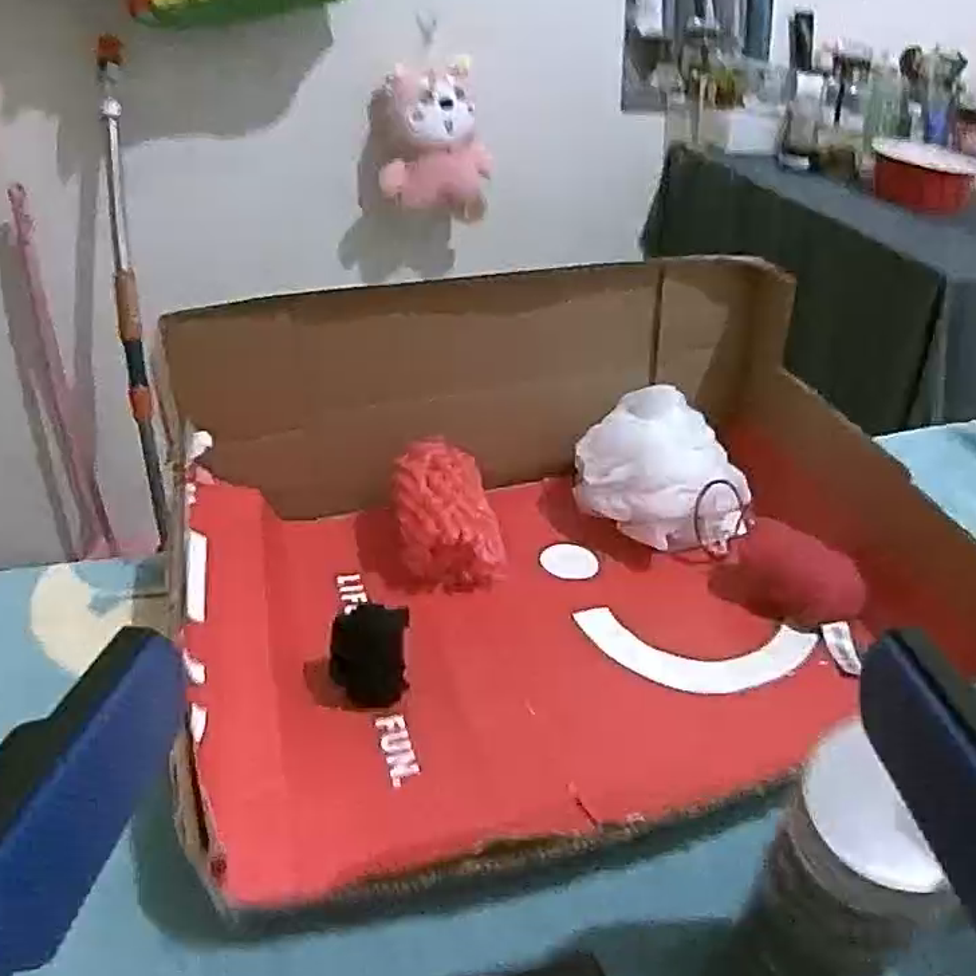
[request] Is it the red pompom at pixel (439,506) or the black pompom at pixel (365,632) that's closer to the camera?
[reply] The red pompom at pixel (439,506) and the black pompom at pixel (365,632) differ in depth, and the closer of them is the black pompom.
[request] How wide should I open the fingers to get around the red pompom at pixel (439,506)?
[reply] The red pompom at pixel (439,506) measures 49 millimetres across.
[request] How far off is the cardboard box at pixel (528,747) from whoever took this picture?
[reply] Along the camera's viewing axis, the cardboard box at pixel (528,747) is 329 millimetres out.
